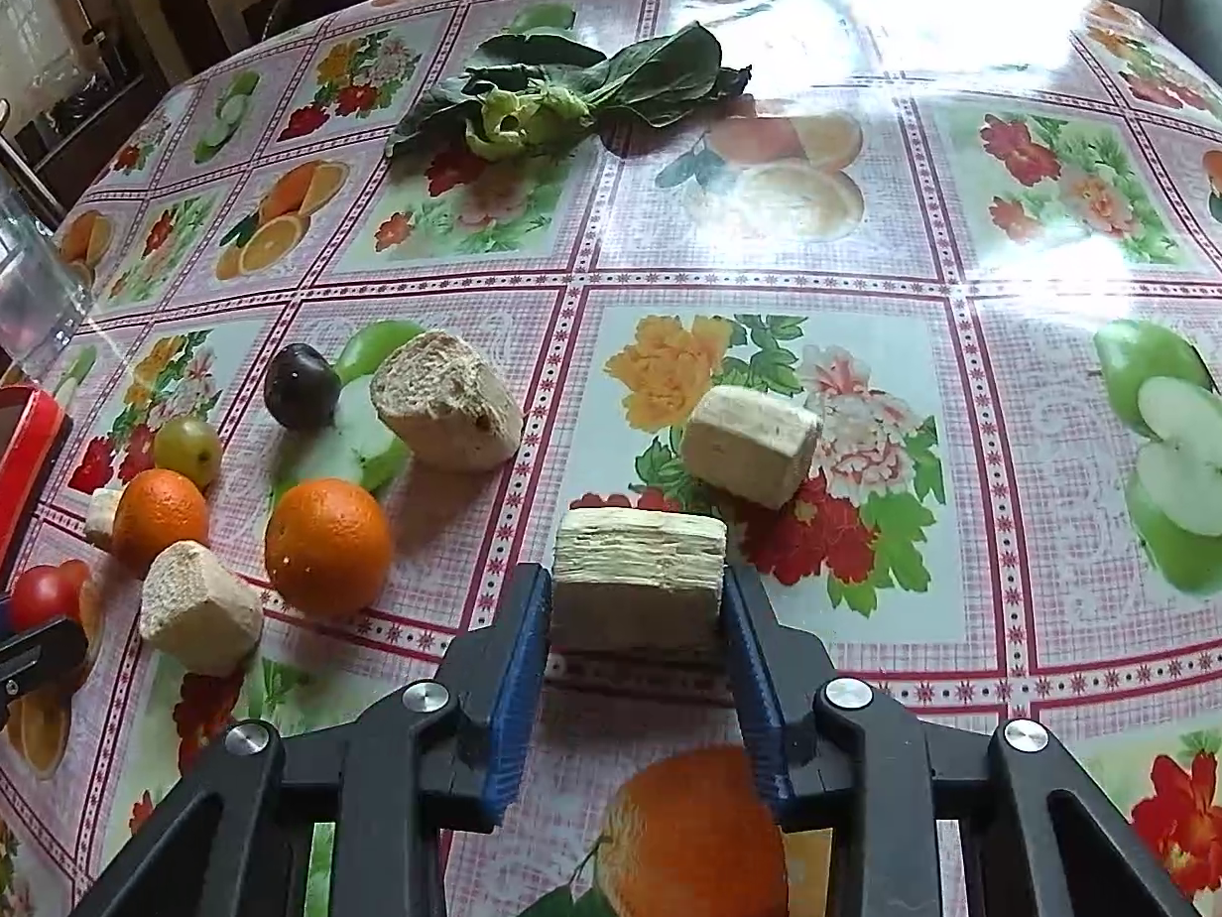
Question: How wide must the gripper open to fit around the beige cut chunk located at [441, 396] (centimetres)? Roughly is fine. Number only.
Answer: 3

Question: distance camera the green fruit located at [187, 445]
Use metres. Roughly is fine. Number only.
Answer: 0.16

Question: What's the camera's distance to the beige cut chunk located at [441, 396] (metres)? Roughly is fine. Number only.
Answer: 0.14

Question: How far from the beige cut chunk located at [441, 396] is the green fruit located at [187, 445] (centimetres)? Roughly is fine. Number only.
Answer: 10

